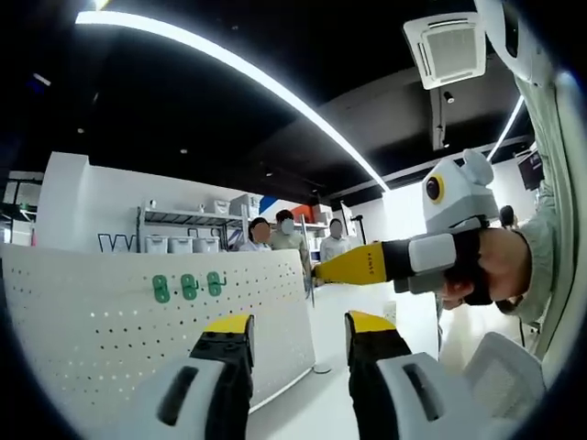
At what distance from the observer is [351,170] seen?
14.316 feet

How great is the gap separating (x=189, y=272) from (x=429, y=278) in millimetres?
327

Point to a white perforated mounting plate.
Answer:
(138,321)

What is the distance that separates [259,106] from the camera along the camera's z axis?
2.112m

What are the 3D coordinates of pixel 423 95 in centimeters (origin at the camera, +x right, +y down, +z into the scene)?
(190.1, -194.9, 197.9)

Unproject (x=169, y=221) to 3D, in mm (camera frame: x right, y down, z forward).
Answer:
(-1784, -47, 2281)

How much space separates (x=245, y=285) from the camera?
0.371 metres

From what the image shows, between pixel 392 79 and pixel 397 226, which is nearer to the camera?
pixel 392 79

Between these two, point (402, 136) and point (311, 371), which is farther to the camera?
point (402, 136)

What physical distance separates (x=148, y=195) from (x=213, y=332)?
9.731 feet

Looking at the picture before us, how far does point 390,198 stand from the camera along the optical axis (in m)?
5.424

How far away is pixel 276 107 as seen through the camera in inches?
85.96

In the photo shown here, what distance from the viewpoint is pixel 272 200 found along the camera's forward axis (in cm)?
443.2

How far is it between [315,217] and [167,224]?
11.509 feet

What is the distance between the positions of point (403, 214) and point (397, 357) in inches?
232.86

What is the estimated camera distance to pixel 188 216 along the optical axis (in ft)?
7.549

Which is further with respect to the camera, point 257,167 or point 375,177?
point 375,177

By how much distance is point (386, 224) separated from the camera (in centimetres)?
531.4
